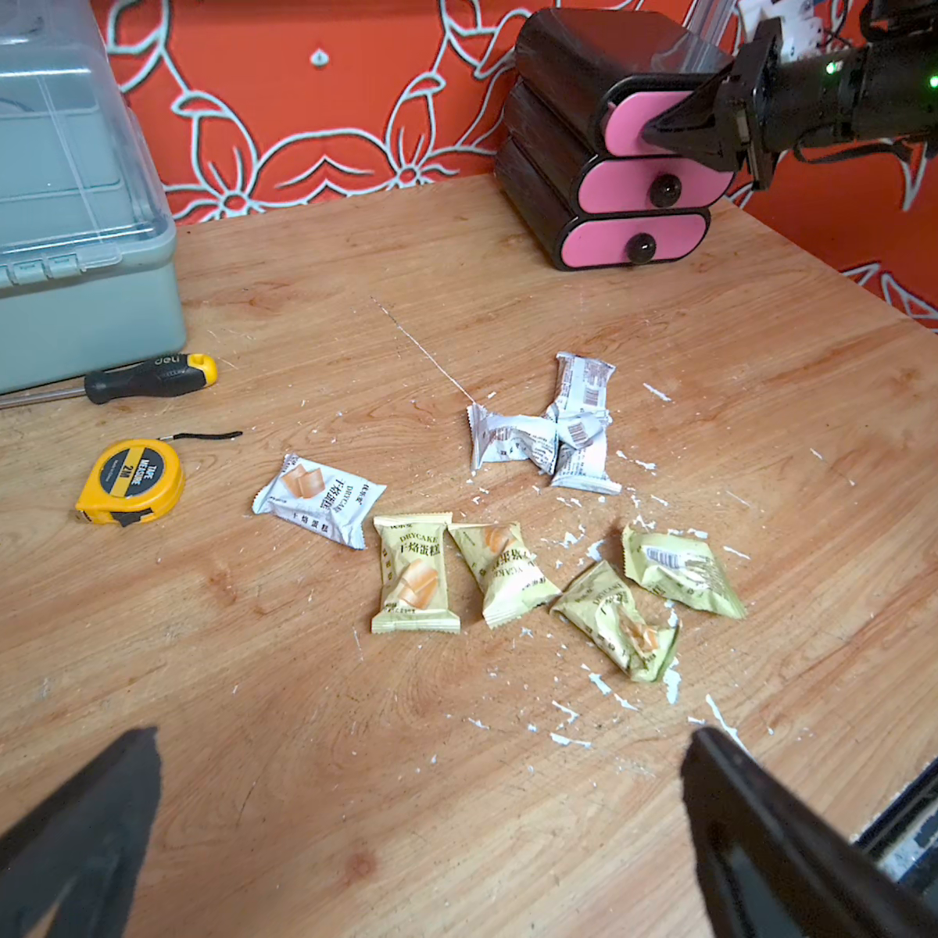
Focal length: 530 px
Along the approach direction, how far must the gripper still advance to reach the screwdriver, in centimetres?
roughly 33.7 centimeters
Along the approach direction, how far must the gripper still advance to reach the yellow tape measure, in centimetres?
roughly 24.2 centimeters
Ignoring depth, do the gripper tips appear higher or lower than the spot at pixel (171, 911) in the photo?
higher
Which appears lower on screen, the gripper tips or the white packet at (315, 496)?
the gripper tips
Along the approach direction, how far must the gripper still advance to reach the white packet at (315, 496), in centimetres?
roughly 25.4 centimeters
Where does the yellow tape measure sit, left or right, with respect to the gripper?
left
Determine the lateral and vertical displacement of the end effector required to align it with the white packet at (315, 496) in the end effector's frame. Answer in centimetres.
left: 6.9 centimeters, then down: 10.4 centimeters
